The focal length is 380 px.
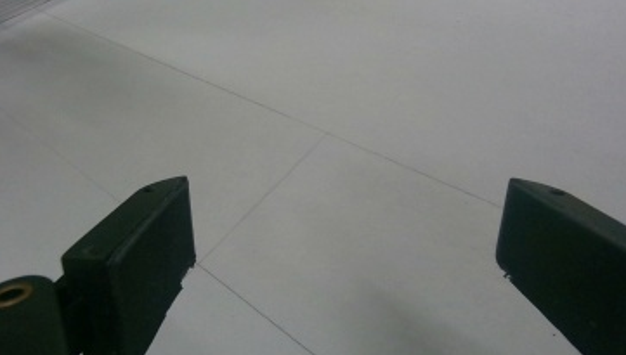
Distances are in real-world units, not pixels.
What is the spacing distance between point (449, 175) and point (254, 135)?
0.337 feet

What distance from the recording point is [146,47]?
0.927ft

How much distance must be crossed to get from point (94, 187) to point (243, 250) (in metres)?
0.093

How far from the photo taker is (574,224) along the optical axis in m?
0.069

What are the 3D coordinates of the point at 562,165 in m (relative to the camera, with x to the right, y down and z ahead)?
(0.114, -0.006, 0.173)

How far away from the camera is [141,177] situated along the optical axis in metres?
0.194

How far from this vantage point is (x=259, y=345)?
13.3 cm

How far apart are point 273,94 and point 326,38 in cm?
6.8

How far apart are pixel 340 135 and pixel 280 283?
8.6 centimetres

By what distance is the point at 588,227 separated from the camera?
67 mm

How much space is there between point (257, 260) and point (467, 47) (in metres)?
0.189

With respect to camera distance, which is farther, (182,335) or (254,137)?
(254,137)

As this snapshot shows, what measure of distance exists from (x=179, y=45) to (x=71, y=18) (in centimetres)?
13.1

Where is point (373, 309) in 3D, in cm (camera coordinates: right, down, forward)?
(2.2, 4.8, 13.8)

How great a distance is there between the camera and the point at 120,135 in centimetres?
21.8

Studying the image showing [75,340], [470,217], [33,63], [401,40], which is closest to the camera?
[75,340]

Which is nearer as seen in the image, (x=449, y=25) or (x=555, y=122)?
(x=555, y=122)

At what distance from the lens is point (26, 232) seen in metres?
0.178

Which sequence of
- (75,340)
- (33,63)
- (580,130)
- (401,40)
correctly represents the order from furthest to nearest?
1. (33,63)
2. (401,40)
3. (580,130)
4. (75,340)

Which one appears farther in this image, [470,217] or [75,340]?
[470,217]

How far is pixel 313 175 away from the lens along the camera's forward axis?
18.3cm

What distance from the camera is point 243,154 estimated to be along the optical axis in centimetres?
19.7

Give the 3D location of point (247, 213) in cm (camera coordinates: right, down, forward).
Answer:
(-3.0, 1.7, 17.1)
